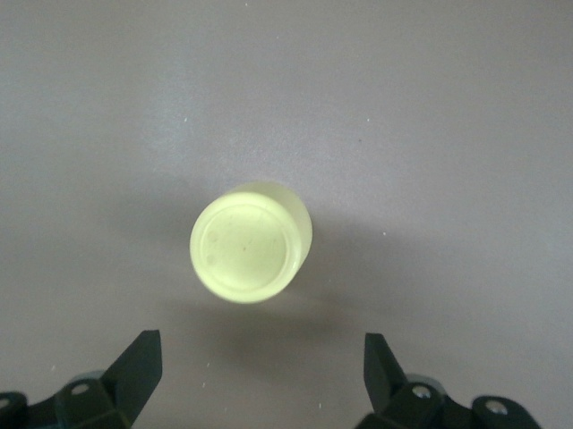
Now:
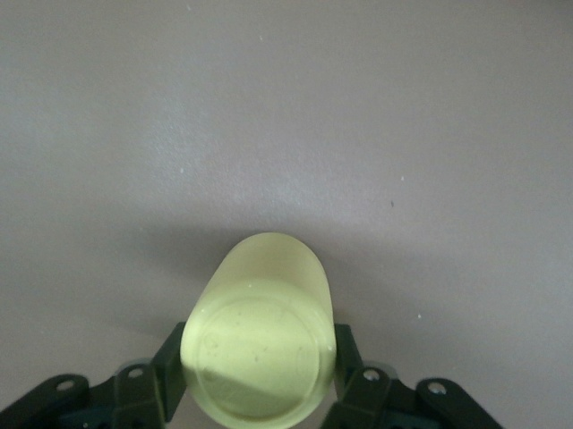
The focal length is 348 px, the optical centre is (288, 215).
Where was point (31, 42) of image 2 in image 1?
[52, 14]
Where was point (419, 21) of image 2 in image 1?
out of view
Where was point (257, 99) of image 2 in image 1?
[246, 57]
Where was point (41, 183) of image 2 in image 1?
[68, 135]
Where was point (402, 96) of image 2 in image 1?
[371, 49]
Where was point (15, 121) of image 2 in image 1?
[43, 83]
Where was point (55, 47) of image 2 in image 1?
[72, 18]
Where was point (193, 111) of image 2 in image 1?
[192, 69]
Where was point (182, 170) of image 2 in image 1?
[185, 120]
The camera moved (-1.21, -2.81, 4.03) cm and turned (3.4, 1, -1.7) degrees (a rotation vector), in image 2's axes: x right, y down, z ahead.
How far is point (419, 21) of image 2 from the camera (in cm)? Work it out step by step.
Match in image 1: out of view, so can't triangulate
Estimated depth ≈ 20.9 cm
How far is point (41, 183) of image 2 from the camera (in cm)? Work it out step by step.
Match in image 1: (68, 135)
Lens distortion: small
Corrected for the turn = (68, 135) rotated by (-3.4, -1, 1.7) degrees = (64, 149)
Parallax in y = 149 − 183 = -34 px
Pixels from centre = 149 − 215 = -66 px
Depth = (focal length × move down − pixels from centre × move ahead) / parallax = (348 × (-2.81) − (-66) × 4.03) / (-34) = (-977.88 − (-265.98)) / (-34) = -711.9 / (-34) = 20.9 cm
